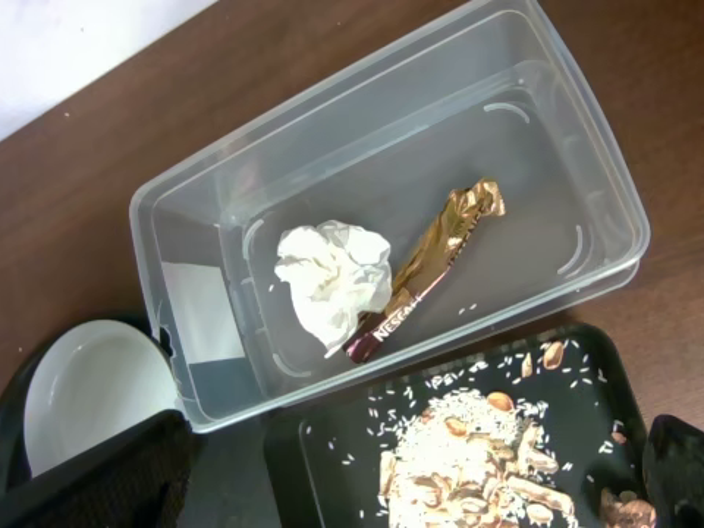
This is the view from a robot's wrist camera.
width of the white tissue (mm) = 84
